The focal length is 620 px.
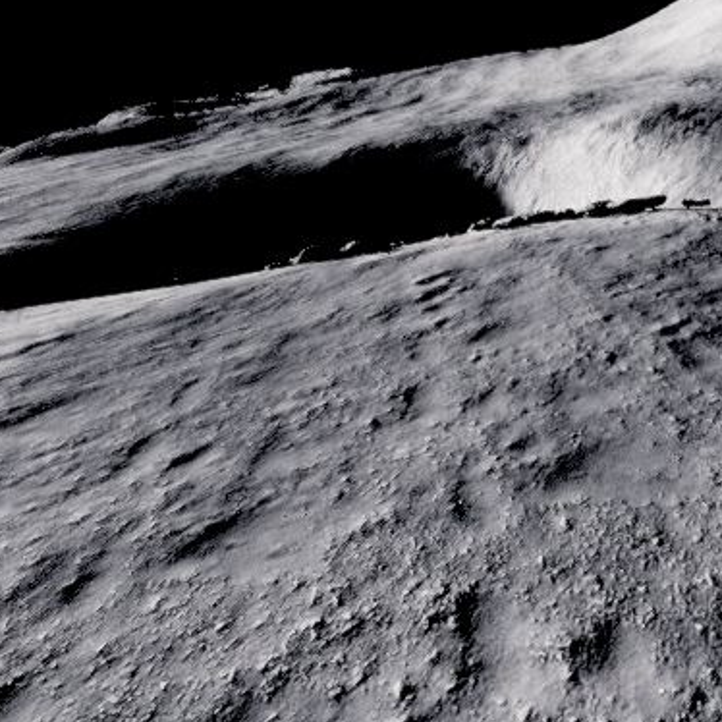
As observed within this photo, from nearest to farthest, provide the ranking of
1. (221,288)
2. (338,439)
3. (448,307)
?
(338,439) < (448,307) < (221,288)

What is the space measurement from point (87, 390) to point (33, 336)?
5306 mm

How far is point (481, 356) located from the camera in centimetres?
1019

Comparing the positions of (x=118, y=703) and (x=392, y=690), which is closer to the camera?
(x=392, y=690)

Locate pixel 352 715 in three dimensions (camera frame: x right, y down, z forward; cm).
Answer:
(-5, 260, 510)

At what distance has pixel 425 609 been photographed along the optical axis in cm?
584

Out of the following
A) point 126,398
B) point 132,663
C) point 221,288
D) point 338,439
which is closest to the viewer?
point 132,663

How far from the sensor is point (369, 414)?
916 centimetres

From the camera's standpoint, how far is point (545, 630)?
5.40 metres

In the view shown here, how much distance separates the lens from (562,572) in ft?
19.4

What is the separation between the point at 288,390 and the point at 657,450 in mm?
5603

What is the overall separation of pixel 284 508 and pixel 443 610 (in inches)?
95.8

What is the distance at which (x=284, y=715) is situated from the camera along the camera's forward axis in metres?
5.23

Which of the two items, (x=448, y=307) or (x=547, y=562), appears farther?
(x=448, y=307)

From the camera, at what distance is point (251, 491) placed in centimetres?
800

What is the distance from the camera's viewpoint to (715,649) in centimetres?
497

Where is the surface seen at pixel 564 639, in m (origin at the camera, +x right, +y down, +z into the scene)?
(1.65, 2.19, 5.29)

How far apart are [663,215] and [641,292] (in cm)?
793

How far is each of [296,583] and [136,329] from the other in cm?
1032

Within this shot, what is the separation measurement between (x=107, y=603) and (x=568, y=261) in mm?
11315

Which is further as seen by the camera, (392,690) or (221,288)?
(221,288)

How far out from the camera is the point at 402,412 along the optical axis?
9.03 meters

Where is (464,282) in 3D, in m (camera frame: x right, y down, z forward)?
(2.36, -1.82, 13.81)
